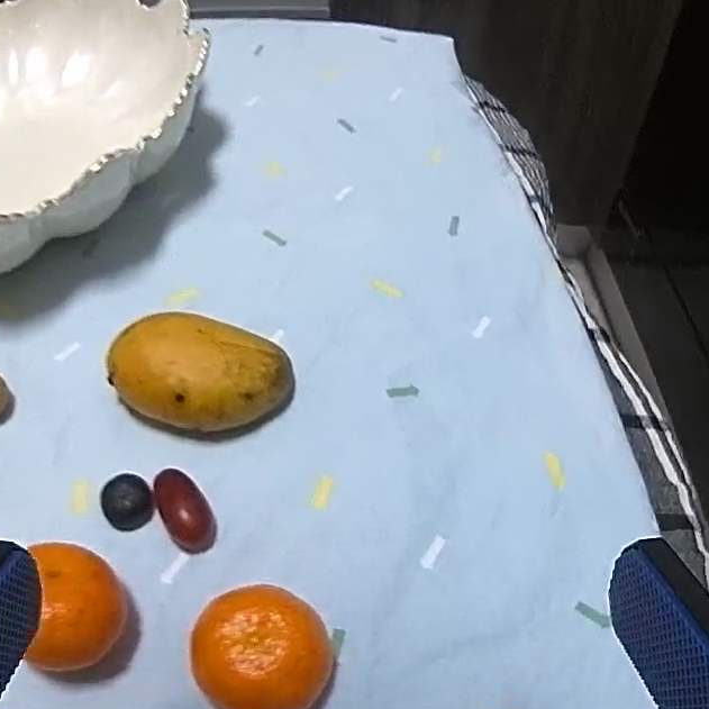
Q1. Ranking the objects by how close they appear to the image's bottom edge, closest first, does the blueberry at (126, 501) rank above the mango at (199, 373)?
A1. yes

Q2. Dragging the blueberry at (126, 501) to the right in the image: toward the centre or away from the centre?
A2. toward the centre

